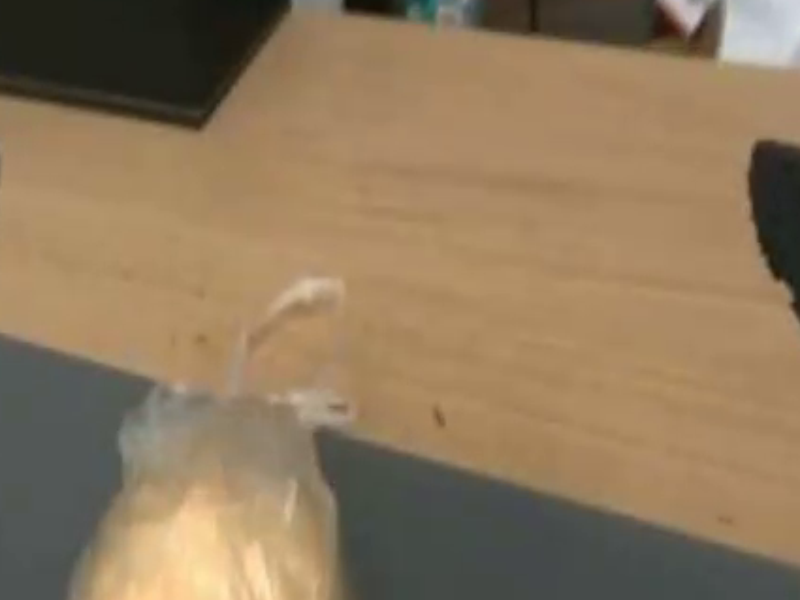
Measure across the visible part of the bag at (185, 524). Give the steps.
True span ~ 6.8 cm
Edges: (97, 530), (337, 516)
Apparent span = sqrt((337 - 97)**2 + (530 - 516)**2) = 240 px
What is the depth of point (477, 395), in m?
0.34
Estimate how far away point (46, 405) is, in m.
0.36
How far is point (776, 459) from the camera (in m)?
0.30
